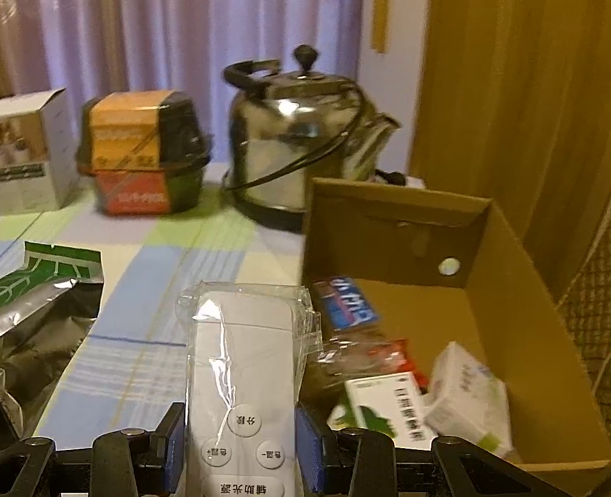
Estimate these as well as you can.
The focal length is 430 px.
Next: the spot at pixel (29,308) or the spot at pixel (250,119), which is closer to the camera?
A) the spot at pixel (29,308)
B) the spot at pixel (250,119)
A

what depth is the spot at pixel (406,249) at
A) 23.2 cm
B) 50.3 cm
B

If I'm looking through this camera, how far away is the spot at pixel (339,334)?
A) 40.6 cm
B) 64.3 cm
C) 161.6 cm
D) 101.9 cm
A

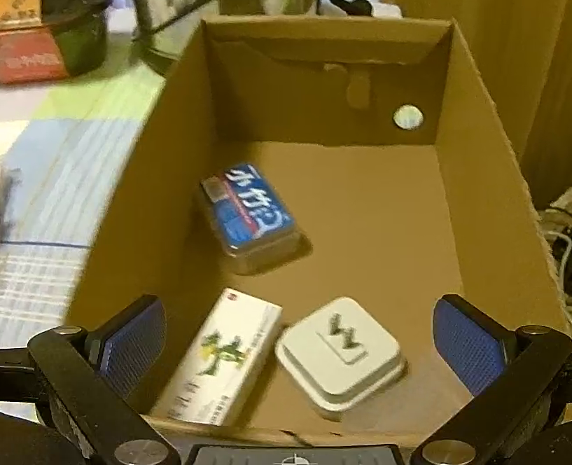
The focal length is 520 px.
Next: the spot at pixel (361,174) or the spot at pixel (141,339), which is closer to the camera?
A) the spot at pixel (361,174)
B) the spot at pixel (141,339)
B

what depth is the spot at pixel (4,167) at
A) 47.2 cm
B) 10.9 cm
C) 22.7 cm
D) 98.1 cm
A

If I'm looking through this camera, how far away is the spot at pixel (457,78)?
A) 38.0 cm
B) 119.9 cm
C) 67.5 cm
A

